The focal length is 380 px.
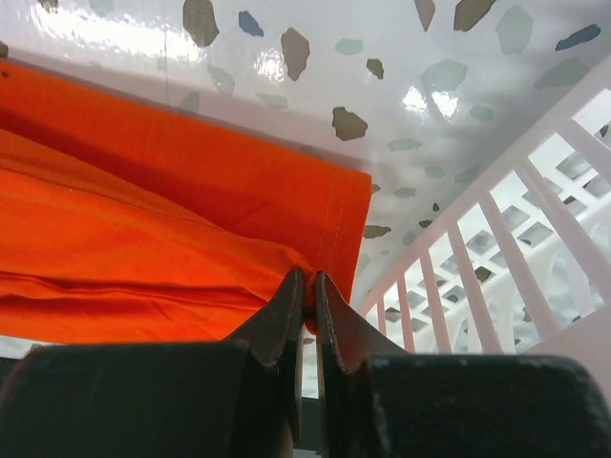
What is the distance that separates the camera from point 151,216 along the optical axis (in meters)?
0.18

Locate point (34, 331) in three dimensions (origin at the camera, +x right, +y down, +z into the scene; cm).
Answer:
(-20.1, 7.0, 26.7)

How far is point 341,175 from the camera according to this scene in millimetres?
187

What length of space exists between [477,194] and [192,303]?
17.6 centimetres

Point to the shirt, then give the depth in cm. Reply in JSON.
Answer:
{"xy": [143, 219], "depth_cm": 18.2}

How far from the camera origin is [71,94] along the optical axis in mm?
171

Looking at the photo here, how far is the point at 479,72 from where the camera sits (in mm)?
164

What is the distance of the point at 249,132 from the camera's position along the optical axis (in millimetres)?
185

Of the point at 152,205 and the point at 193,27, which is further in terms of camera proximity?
the point at 152,205

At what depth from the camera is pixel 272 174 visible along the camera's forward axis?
186mm

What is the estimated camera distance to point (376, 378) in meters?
0.03

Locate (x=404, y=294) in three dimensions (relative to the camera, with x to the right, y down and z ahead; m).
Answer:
(0.053, 0.034, 0.217)

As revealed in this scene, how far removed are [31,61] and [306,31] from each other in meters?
0.12

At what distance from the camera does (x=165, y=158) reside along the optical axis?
0.594 ft

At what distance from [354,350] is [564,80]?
0.17 m

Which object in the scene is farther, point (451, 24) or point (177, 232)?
point (177, 232)

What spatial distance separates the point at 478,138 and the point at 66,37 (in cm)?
19.2

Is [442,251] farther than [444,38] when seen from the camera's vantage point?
Yes
